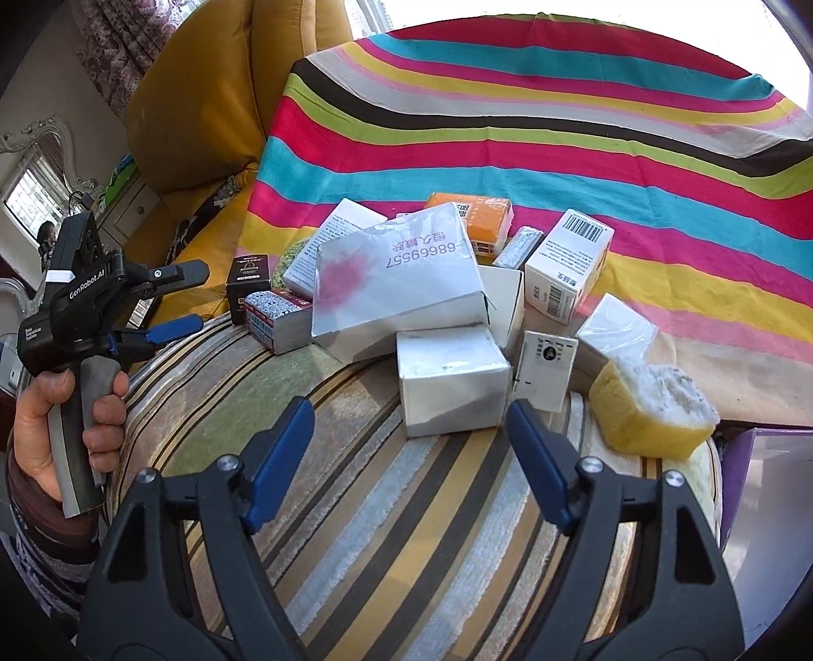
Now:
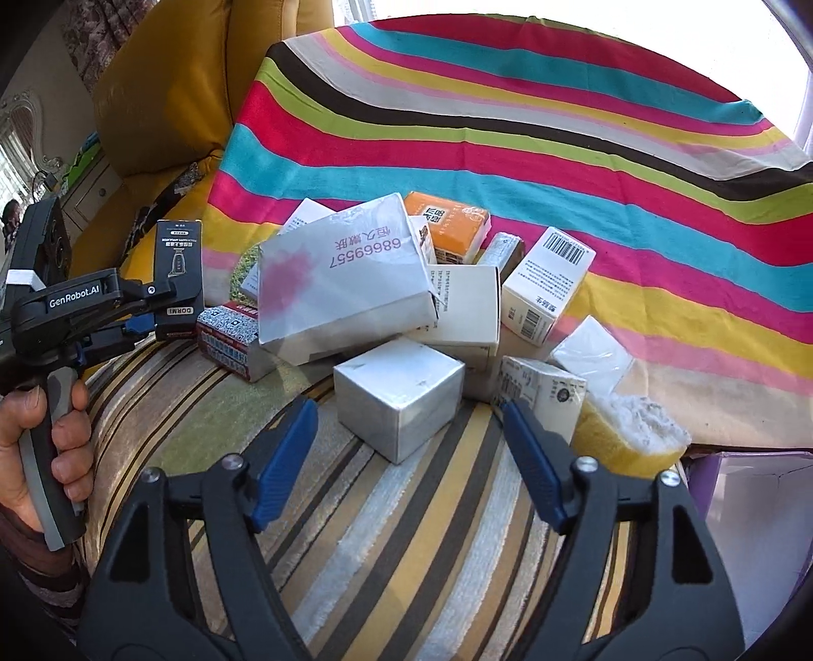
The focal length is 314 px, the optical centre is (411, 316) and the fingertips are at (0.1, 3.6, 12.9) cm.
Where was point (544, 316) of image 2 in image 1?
[566, 291]
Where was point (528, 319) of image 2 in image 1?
[552, 296]
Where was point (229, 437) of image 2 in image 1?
[271, 408]
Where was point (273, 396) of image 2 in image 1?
[313, 372]
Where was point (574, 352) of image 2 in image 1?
[600, 330]
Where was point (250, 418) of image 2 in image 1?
[292, 391]
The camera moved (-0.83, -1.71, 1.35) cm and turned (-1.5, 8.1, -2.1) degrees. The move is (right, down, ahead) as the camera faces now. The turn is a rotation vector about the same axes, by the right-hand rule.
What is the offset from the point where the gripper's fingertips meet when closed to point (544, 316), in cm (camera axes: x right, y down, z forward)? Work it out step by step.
Match in image 1: (566, 291)
Lens distortion: too large to triangulate
Depth ≈ 16.9 cm
Right of the camera ≈ 7.7 cm
Down from the camera ≈ 0.0 cm
Offset = (right, down, depth) − fingertips = (7.7, 0.0, 16.9) − (0.1, 3.6, 12.9) = (7.6, -3.6, 4.0) cm
If I closed now, would that point be between the fingertips? no
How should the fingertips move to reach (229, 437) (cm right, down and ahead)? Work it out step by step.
Match in image 1: (271, 408)
Lens distortion: too large to triangulate
Depth ≈ 13.0 cm
Right of the camera ≈ -9.1 cm
Down from the camera ≈ 6.1 cm
Offset = (right, down, depth) − fingertips = (-9.1, 6.1, 13.0) − (0.1, 3.6, 12.9) = (-9.2, 2.5, 0.1) cm
If I closed now, would that point be between the fingertips? no
